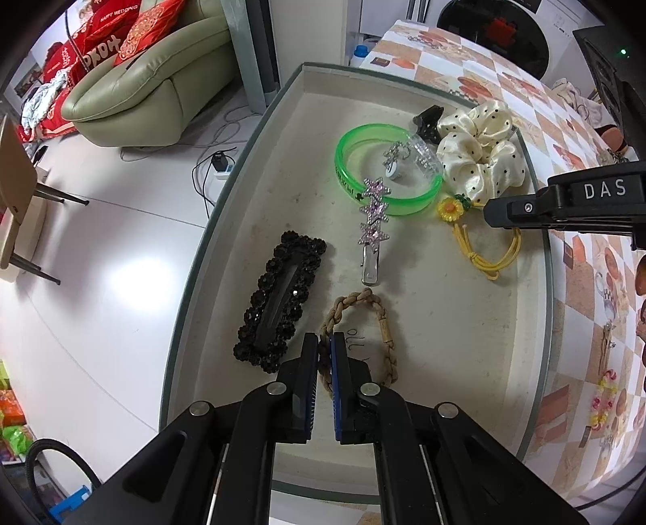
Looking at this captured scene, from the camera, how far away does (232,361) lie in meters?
0.129

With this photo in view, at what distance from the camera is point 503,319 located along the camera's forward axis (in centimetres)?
13.8

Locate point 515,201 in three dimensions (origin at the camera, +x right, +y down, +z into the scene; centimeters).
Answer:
(10.9, -4.3, 10.8)

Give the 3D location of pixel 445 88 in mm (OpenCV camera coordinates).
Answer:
(141, -221, 206)

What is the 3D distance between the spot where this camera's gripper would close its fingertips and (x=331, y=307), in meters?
0.019

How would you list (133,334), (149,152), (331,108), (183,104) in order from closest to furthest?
(331,108)
(183,104)
(133,334)
(149,152)

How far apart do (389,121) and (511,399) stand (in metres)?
0.236

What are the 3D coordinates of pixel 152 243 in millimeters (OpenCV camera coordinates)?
(-641, -120, 753)

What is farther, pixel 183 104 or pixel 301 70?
pixel 183 104

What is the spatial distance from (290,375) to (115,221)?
117.0 cm

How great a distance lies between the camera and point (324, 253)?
0.146 m

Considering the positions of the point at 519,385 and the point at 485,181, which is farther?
the point at 485,181

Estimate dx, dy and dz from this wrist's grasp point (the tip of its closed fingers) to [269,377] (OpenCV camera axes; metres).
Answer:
(-0.031, 0.021, -0.004)

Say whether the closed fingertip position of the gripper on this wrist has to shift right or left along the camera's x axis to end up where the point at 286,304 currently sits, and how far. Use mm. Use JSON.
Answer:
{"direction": "left", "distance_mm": 21}

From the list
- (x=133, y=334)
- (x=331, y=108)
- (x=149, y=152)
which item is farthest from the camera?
(x=149, y=152)

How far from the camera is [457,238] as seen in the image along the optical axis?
14.7 cm

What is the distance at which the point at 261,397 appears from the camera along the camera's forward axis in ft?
0.235

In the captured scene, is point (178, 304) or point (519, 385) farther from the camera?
point (178, 304)

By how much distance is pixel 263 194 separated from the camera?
0.157 meters

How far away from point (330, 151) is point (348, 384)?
0.156 metres

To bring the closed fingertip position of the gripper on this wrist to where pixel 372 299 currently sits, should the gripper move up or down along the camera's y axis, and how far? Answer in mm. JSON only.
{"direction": "up", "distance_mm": 22}

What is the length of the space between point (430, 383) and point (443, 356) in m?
0.018

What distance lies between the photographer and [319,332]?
0.433ft

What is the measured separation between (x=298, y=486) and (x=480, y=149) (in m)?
0.253

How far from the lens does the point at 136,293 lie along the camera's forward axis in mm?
709

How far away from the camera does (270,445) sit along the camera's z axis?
0.182 feet

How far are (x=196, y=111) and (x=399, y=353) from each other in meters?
1.009
